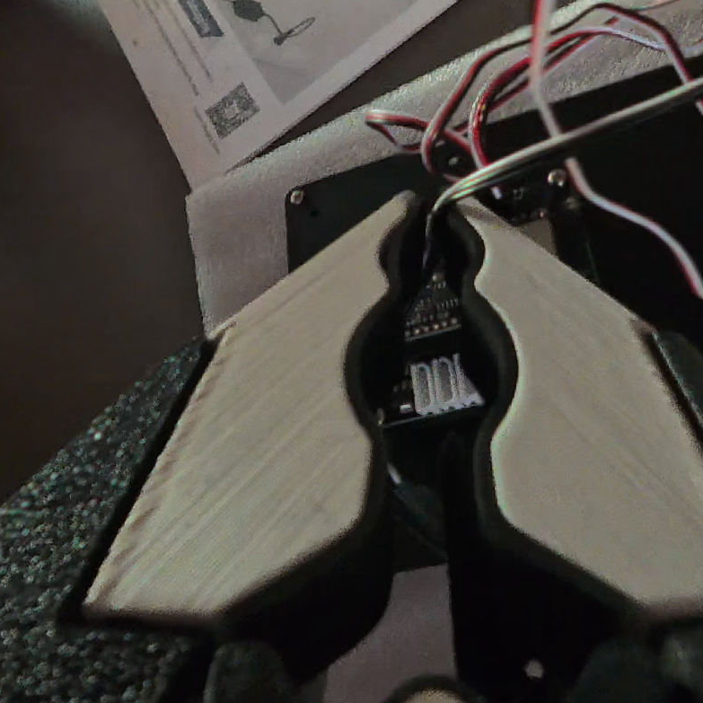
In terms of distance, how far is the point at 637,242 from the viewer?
0.635ft

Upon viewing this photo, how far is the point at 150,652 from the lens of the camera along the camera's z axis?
0.218ft

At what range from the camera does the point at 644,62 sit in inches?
8.53

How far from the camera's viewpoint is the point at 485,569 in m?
0.076

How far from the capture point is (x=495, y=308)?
0.323ft

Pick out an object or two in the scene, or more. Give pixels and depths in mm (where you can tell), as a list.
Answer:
- black-and-white servo cable (699, 76)
- small circuit board (434, 351): 189 mm

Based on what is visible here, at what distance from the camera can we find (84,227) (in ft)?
1.041

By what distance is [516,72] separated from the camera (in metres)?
0.218
